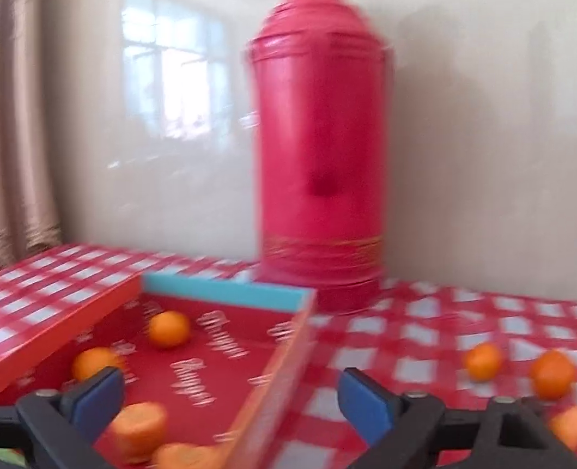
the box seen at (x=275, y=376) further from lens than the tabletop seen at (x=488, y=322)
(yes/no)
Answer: no
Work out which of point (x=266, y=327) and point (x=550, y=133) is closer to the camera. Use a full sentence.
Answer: Looking at point (x=266, y=327) and point (x=550, y=133), the camera sits closer to point (x=266, y=327).
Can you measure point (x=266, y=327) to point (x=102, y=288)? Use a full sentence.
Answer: The real-world distance between point (x=266, y=327) and point (x=102, y=288) is approximately 249 mm.
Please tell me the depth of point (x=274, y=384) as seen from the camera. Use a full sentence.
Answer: The estimated depth of point (x=274, y=384) from the camera is 224 mm.
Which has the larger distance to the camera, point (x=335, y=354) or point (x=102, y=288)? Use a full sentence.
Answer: Of point (x=335, y=354) and point (x=102, y=288), the more remote from the camera is point (x=102, y=288).
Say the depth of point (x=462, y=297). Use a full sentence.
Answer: Point (x=462, y=297) appears at a camera distance of 452 mm.
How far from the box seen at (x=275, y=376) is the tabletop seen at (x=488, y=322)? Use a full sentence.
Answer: The 3D distance between the tabletop seen at (x=488, y=322) and the box seen at (x=275, y=376) comes to 278 mm.
